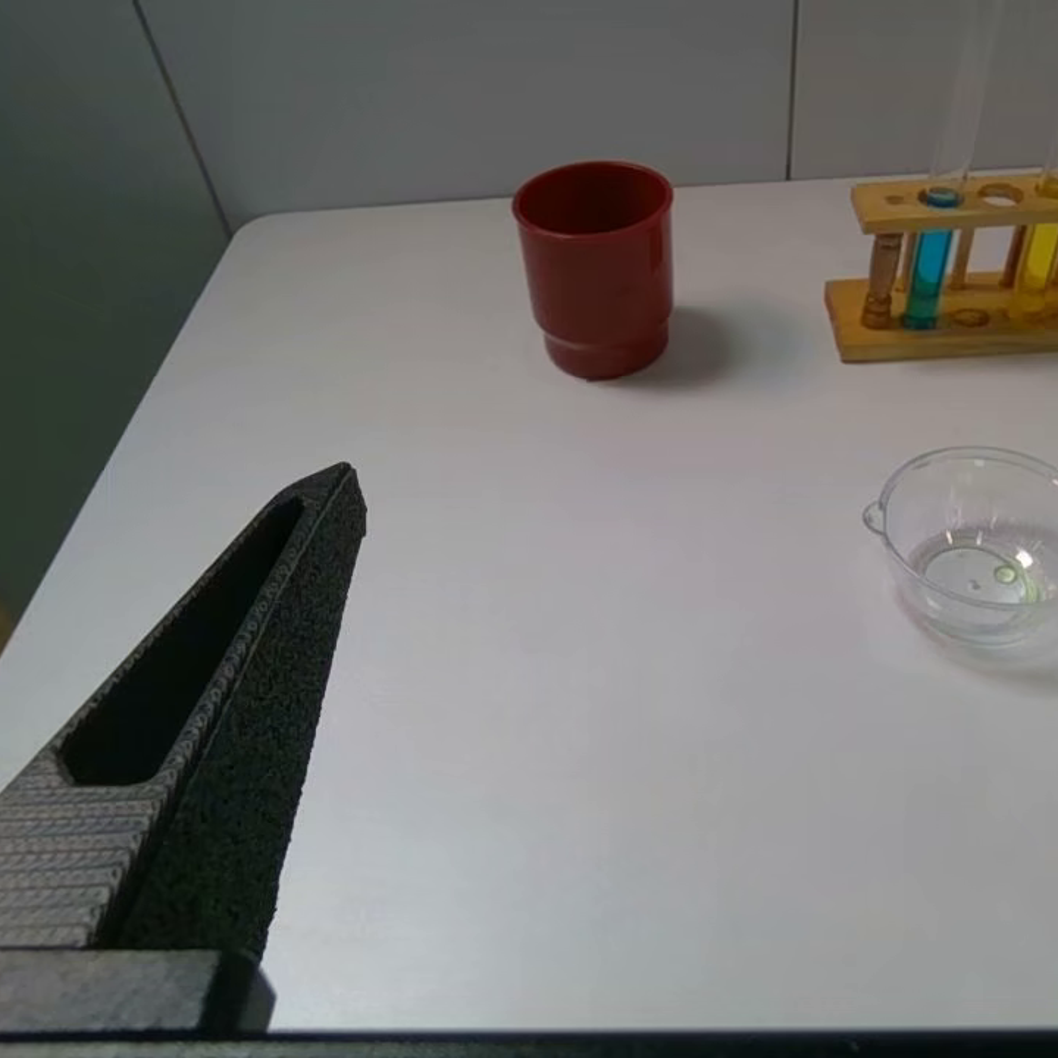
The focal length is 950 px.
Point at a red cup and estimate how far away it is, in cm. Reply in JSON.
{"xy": [592, 203], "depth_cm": 51.8}
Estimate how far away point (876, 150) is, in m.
0.661
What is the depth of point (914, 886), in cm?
31.7
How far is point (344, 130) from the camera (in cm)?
64.2
